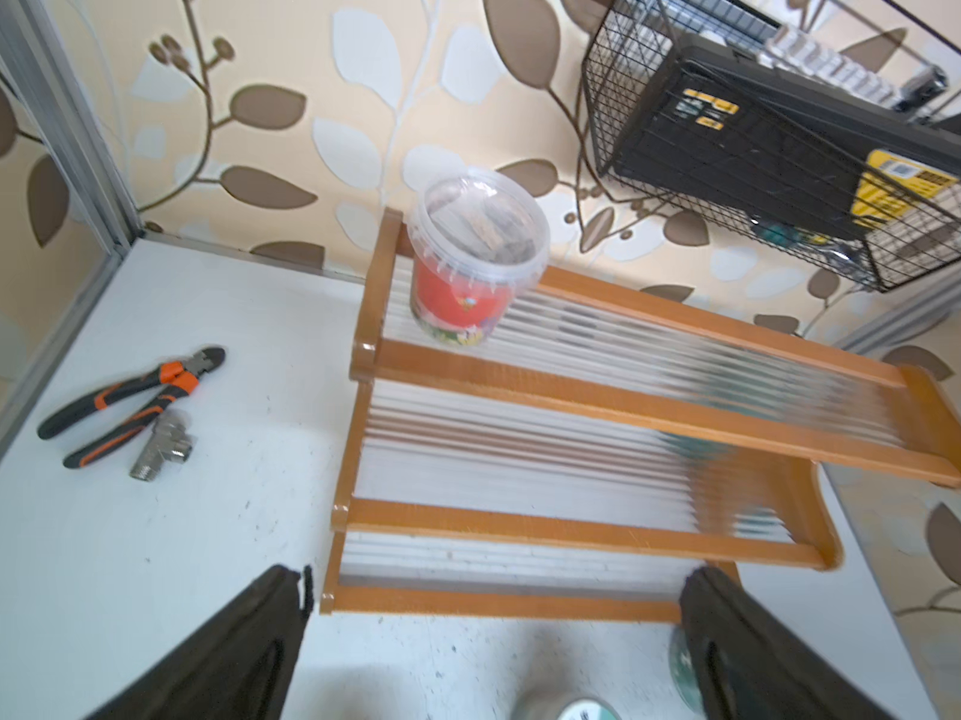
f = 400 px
The horizontal offset in the image from the tool tip to the metal fitting at [165, 444] is 32 cm to the left.
The lateral move that lines the hand up with the red label at [457, 297] is 2 cm to the left.
For the jaws to point directly at the red label at [457, 297], the camera frame direction is up.
